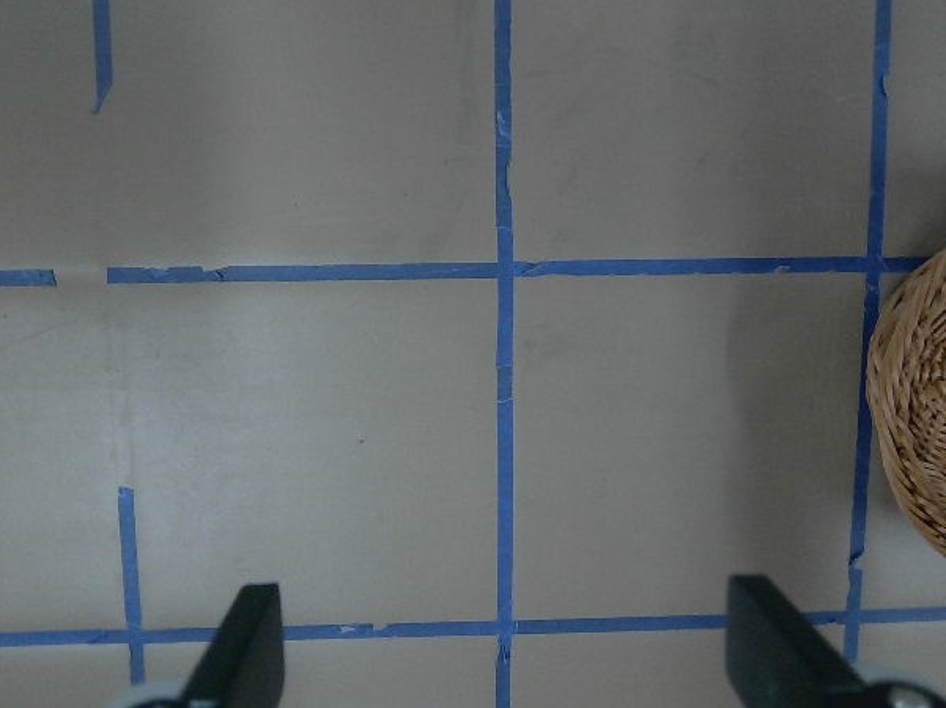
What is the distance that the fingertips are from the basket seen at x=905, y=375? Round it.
14 inches.
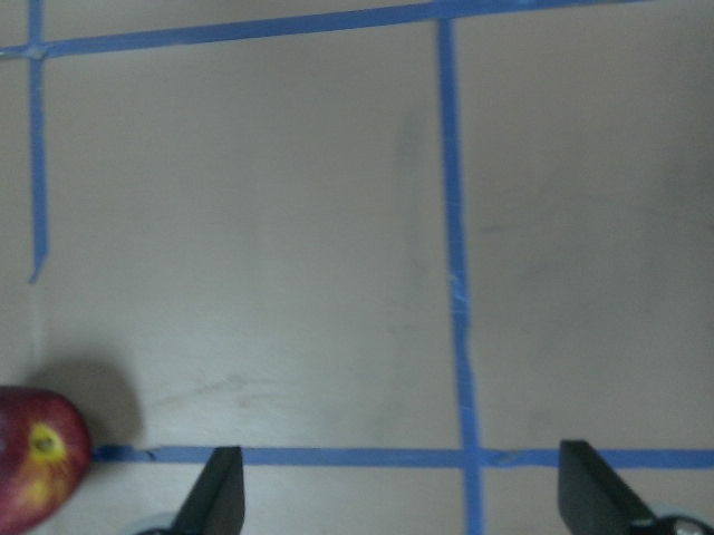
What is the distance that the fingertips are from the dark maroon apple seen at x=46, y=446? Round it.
8 inches.
